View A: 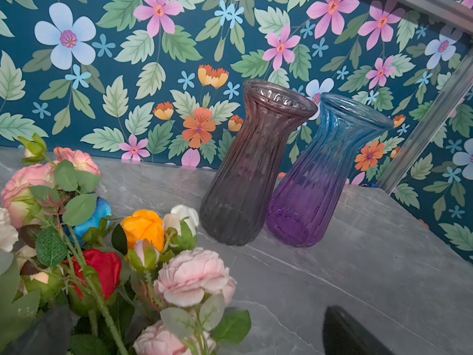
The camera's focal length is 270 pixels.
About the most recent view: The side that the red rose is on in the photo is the left.
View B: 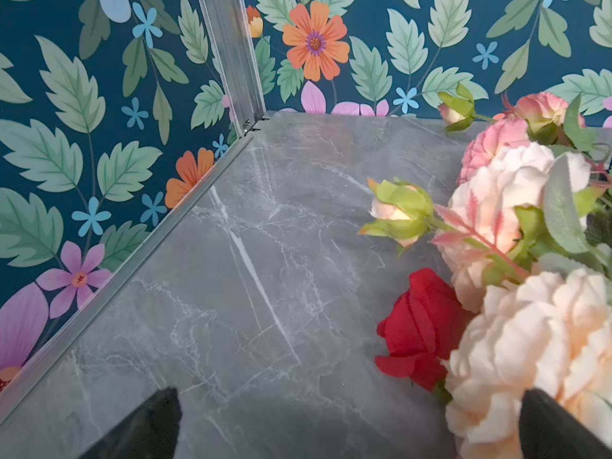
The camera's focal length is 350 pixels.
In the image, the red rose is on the right.
